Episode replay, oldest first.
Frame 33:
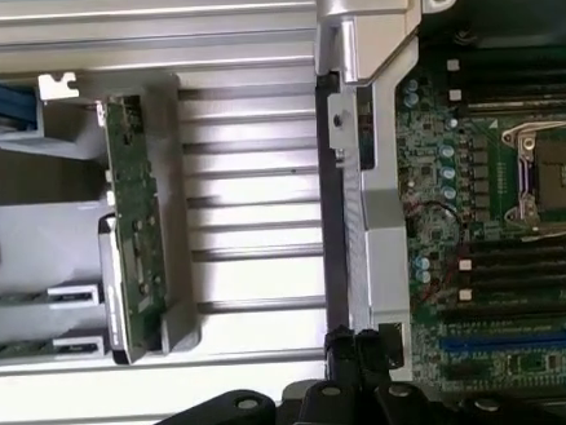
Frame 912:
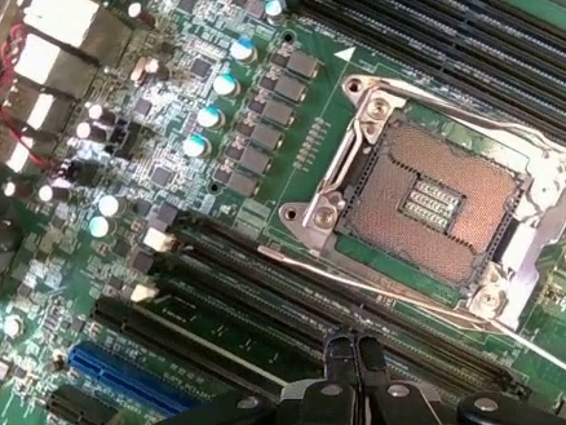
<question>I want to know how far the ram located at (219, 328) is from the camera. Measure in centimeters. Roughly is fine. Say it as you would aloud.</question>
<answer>nineteen centimetres</answer>
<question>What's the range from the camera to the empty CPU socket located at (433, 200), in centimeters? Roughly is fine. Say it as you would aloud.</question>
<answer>nineteen centimetres</answer>
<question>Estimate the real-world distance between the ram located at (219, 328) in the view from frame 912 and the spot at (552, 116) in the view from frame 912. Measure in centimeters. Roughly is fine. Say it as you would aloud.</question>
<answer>fifteen centimetres</answer>
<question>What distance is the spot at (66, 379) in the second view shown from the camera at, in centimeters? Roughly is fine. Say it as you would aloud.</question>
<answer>twenty-one centimetres</answer>
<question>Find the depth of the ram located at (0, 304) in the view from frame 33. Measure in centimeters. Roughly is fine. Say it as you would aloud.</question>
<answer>thirty-seven centimetres</answer>
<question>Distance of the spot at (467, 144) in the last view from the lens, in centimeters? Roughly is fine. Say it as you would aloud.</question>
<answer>nineteen centimetres</answer>
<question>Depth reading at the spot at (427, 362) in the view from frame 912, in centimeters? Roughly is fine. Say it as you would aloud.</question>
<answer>nineteen centimetres</answer>
